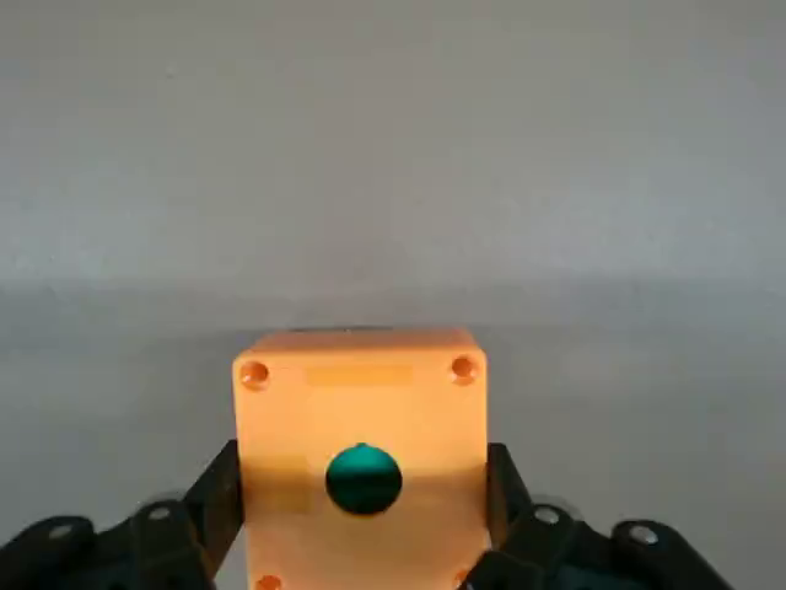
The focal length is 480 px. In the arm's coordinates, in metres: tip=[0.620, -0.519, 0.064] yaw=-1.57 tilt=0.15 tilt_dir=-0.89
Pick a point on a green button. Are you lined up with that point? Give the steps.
Green button: pixel (364, 478)
Where the gripper would land: (369, 456)
Error right in the picture ~ -0.003 m
Error up in the picture ~ 0.000 m
Picture right, in the arm's axes = (cos(yaw), sin(yaw)) = (cos(-1.57), sin(-1.57)) = (0.001, -1.000)
Picture up, in the arm's axes = (-sin(yaw), cos(yaw)) = (1.000, 0.001)
Move = error right * picture right + error up * picture up = -0.003 * (0.001, -1.000) + 0.000 * (1.000, 0.001) = (0.000, 0.003) m
Target = tip + move = (0.620, -0.519) + (0.000, 0.003) = (0.620, -0.516) m
Distance to move = sqrt(0.000**2 + 0.003**2) = 0.003 m
Lined up (within 0.02 m)? 0.003 < 0.02, so yes
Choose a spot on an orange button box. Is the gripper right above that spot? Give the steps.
Orange button box: pixel (361, 443)
Where the gripper would land: (369, 456)
Error right in the picture ~ -0.004 m
Error up in the picture ~ 0.012 m
Picture right, in the arm's axes = (cos(yaw), sin(yaw)) = (cos(-1.57), sin(-1.57)) = (0.001, -1.000)
Picture up, in the arm's axes = (-sin(yaw), cos(yaw)) = (1.000, 0.001)
Move = error right * picture right + error up * picture up = -0.004 * (0.001, -1.000) + 0.012 * (1.000, 0.001) = (0.012, 0.004) m
Target = tip + move = (0.620, -0.519) + (0.012, 0.004) = (0.632, -0.515) m
Distance to move = sqrt(0.012**2 + 0.004**2) = 0.013 m
Lined up (within 0.02 m)? 0.013 < 0.02, so yes
